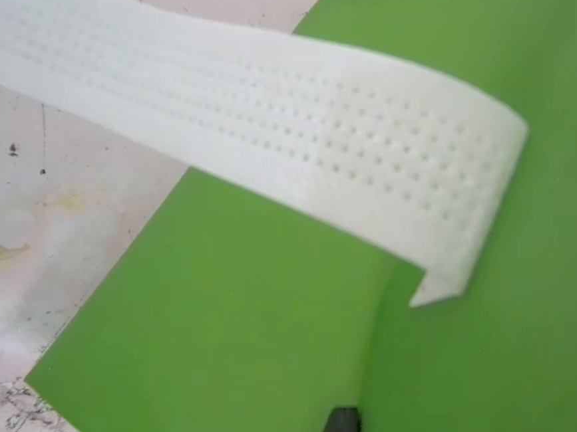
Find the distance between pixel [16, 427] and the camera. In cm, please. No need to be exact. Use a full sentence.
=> From where the picture was taken, pixel [16, 427] is about 21 centimetres away.
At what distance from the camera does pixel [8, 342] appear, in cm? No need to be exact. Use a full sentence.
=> The camera sees pixel [8, 342] at a depth of 21 centimetres.
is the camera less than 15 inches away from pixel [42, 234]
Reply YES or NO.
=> YES
